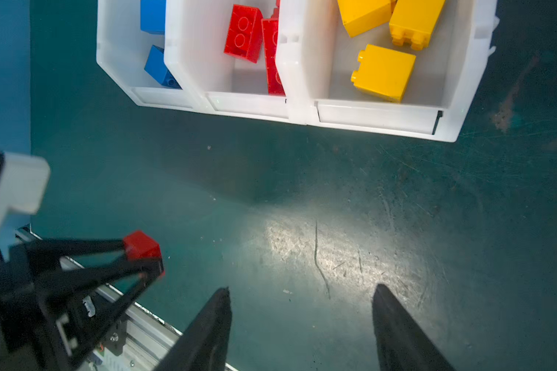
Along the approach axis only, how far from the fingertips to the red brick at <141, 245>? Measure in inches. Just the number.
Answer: 4.0
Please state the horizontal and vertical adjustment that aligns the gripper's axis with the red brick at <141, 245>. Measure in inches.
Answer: left 5.2; down 2.8
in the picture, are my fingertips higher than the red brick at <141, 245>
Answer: no
